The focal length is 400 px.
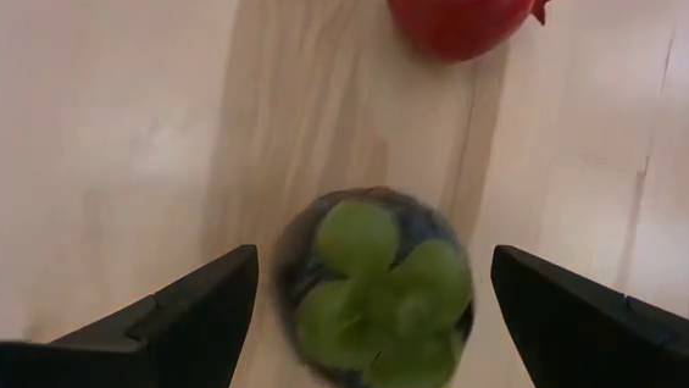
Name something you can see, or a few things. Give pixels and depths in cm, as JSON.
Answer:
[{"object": "green-capped dark fruit", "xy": [378, 291], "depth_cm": 9.5}]

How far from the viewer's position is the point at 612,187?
0.544 ft

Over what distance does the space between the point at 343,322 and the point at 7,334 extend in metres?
0.121

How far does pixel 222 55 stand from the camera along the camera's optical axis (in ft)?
0.470

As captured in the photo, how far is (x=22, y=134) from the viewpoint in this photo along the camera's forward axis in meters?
0.133

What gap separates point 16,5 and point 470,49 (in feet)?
0.505

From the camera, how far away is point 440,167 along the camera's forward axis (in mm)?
155

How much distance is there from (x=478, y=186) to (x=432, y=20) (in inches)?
2.61

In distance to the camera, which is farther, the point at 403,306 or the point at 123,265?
the point at 123,265

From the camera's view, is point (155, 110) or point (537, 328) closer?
point (537, 328)

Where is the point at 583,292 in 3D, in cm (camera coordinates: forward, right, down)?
(7.6, 4.6, 1.9)

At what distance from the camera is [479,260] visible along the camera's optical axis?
0.515ft

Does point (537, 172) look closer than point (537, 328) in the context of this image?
No

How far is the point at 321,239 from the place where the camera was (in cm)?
10.0

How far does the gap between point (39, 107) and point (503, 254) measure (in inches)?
6.11

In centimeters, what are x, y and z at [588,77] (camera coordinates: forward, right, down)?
(16.5, 10.3, -4.9)

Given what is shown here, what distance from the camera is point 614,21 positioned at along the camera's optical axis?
0.546 feet

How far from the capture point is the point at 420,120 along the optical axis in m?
0.154
